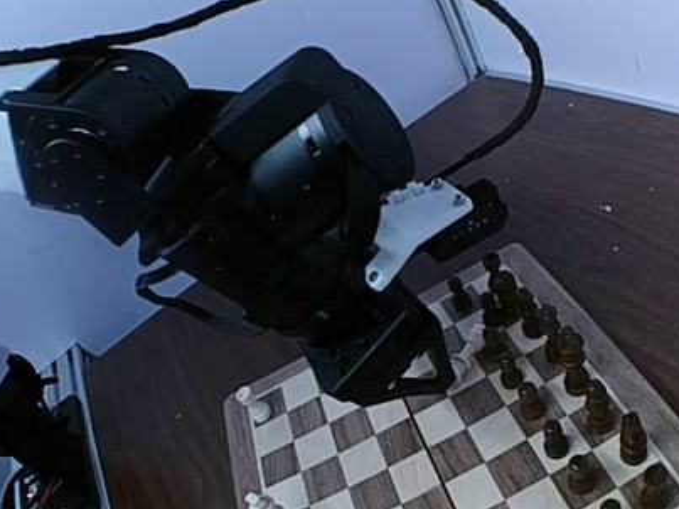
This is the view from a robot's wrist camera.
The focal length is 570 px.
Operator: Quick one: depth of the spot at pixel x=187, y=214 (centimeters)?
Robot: The depth is 24.9 centimeters.
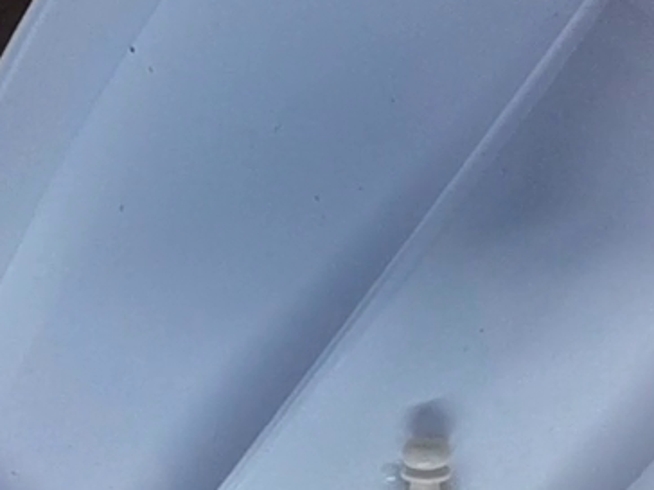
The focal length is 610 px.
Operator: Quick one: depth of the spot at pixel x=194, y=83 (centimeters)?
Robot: The depth is 15.7 centimeters.
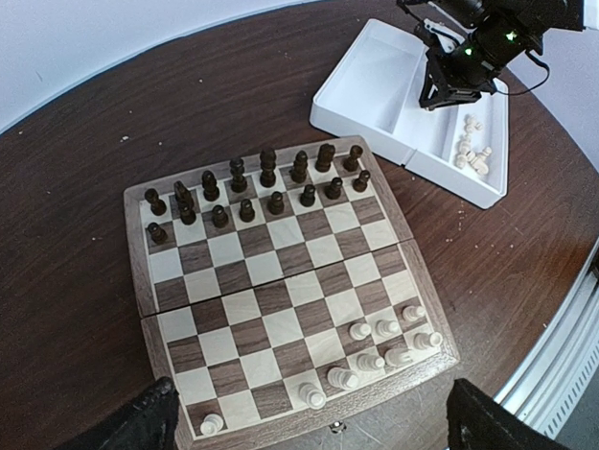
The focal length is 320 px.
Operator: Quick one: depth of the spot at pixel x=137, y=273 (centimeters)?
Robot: The depth is 28.6 centimeters.
